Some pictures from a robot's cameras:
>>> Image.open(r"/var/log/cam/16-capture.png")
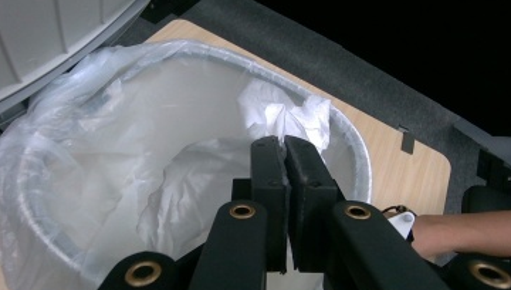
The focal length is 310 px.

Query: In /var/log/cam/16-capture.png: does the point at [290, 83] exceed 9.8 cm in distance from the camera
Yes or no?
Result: Yes.
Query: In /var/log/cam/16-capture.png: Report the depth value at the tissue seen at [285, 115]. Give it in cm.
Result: 15.4
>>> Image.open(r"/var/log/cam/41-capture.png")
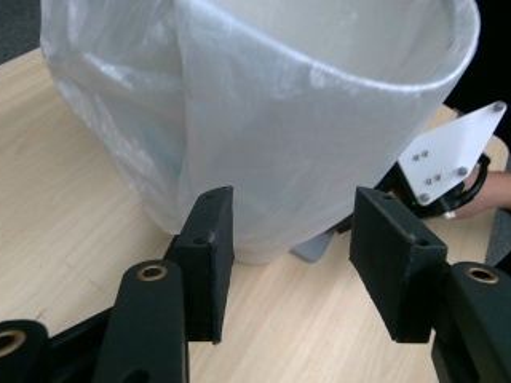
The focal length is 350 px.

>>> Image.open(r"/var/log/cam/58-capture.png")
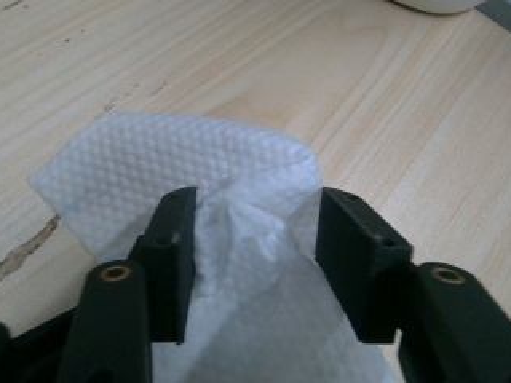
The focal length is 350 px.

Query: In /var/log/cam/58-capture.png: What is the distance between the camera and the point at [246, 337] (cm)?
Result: 8.7
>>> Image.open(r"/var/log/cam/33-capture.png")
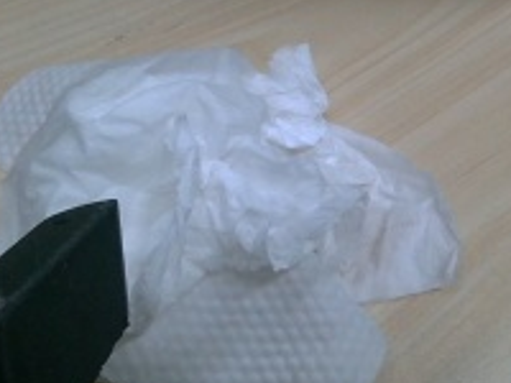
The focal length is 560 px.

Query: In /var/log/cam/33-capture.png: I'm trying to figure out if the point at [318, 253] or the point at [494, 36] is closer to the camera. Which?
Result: point at [318, 253]
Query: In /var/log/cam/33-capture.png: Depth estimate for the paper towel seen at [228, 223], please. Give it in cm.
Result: 13.9
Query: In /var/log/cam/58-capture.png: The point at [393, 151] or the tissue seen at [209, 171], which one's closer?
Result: tissue seen at [209, 171]
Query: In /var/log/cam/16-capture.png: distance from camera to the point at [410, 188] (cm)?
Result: 50.0
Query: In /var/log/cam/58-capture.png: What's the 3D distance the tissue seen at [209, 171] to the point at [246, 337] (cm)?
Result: 4.6
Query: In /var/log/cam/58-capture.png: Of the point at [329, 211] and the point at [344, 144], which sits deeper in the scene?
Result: point at [344, 144]
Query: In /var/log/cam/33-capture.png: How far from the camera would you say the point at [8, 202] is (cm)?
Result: 15.3
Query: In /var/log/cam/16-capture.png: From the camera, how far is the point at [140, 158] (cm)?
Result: 29.3
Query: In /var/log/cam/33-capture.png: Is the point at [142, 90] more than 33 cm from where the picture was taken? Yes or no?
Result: No.
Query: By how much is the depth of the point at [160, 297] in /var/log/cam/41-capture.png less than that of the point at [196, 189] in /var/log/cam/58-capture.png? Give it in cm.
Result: 3.7
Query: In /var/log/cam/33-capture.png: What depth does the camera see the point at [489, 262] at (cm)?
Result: 16.7
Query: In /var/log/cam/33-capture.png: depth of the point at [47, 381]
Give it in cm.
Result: 7.2
